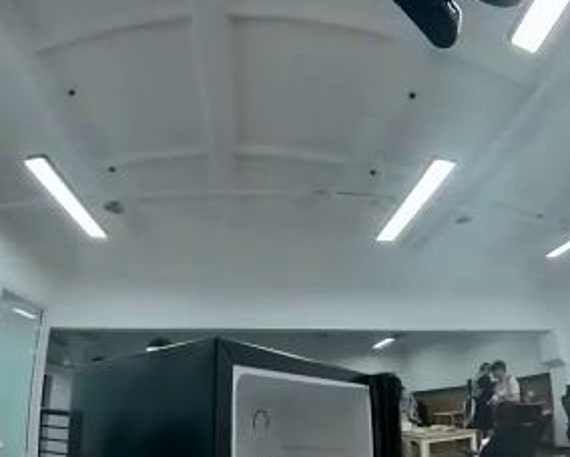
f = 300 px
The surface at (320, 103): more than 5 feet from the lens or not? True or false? true
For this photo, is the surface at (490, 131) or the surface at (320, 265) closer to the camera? When the surface at (490, 131) and the surface at (320, 265) are compared by distance to the camera, the closer is the surface at (490, 131).
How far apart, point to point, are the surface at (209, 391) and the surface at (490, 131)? Measured point to point, the surface at (209, 391) and the surface at (490, 131) are 12.3 feet apart.
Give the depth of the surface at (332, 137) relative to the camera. The surface at (332, 137) appears at a camera distance of 10.6 feet.
